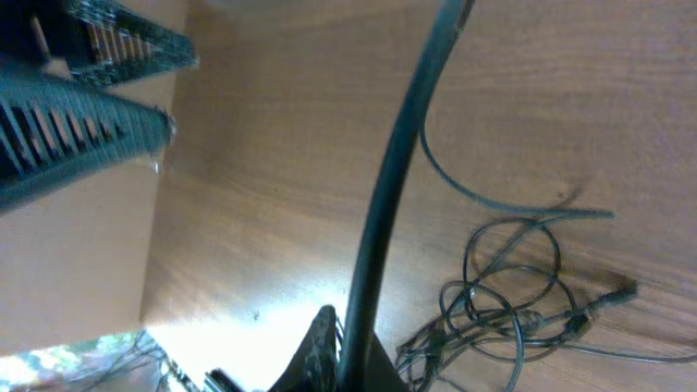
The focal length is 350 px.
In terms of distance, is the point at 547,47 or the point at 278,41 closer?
the point at 547,47

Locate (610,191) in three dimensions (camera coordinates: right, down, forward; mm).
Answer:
(212, -3, 280)

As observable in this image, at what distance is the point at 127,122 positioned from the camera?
125mm

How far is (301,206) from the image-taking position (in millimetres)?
512

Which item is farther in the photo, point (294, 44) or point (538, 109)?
point (294, 44)

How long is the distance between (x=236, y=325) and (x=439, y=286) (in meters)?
0.381

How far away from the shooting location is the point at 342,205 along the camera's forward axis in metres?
0.462

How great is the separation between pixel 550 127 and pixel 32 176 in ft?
1.154

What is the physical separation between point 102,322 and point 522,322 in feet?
2.868

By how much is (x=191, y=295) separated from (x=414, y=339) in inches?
19.69

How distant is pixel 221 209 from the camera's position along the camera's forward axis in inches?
25.60

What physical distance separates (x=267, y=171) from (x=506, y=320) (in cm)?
40.1

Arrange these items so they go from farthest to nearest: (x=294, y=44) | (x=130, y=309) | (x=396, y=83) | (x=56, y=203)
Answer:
(x=130, y=309), (x=56, y=203), (x=294, y=44), (x=396, y=83)

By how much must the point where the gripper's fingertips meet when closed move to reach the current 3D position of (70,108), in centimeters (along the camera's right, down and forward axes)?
(-9.1, -6.4, 2.1)

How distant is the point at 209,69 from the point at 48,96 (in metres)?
0.682

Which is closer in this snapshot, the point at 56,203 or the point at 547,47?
the point at 547,47

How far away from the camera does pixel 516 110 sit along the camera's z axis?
331mm

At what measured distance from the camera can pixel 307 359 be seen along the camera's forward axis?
0.064m

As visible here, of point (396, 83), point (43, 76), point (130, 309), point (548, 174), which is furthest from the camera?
point (130, 309)

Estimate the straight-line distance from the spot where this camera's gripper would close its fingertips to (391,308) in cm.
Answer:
32.5

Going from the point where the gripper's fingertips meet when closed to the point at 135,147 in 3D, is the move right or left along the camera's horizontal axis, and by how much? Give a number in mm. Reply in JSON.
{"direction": "left", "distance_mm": 78}

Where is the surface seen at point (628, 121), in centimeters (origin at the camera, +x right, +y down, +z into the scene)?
(22.3, -5.8, 27.6)

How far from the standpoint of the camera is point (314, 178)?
19.69 inches

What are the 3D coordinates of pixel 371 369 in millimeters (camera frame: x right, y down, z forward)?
(5, 31, 62)

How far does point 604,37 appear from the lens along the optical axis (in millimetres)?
291

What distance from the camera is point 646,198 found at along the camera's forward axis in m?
0.265

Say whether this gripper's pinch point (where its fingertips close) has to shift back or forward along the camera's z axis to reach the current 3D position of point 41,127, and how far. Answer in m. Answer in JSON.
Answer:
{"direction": "forward", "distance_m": 0.022}
